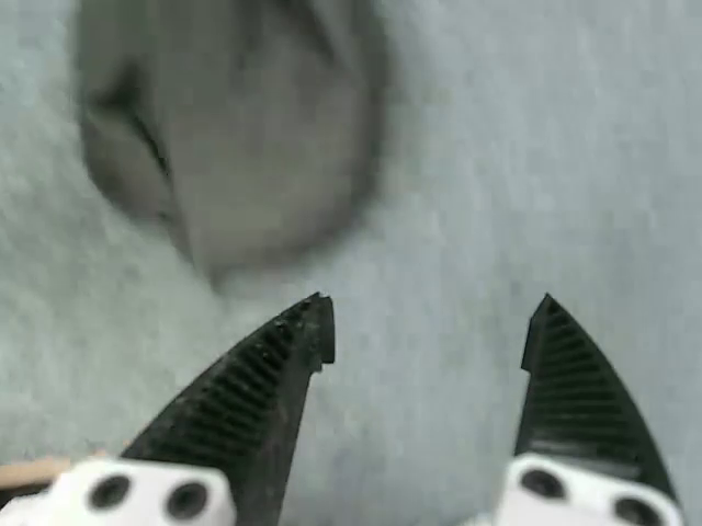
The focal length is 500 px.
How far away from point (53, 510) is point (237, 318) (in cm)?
18.3

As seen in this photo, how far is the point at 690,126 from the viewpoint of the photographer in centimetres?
25.0

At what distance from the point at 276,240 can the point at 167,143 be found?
0.07m

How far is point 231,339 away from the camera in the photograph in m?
0.26

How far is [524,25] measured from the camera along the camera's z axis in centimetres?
23.1

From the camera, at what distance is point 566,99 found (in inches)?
9.50

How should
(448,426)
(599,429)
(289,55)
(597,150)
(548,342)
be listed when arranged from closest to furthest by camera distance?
(599,429) → (548,342) → (289,55) → (597,150) → (448,426)

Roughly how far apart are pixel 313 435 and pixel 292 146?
0.16m

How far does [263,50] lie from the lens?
222 millimetres

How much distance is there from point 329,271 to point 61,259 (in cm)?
12.8

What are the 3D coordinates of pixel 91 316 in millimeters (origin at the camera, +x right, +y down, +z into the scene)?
(-125, 29, 246)

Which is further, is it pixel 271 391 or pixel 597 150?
pixel 597 150

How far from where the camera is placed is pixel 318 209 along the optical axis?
243mm

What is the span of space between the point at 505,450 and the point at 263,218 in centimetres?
19.3

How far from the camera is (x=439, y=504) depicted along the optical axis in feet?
0.97

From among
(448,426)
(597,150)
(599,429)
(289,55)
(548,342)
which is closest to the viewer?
(599,429)

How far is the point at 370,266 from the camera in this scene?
0.25 m

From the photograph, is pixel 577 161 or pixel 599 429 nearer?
pixel 599 429

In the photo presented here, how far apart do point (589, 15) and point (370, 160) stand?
0.12 metres

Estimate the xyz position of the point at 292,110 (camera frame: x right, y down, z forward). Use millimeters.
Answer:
(-24, -67, 230)

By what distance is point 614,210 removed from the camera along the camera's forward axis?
25.8cm

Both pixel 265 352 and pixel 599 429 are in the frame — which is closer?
pixel 599 429

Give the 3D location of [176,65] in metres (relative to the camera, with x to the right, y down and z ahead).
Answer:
(-0.075, -0.084, 0.221)
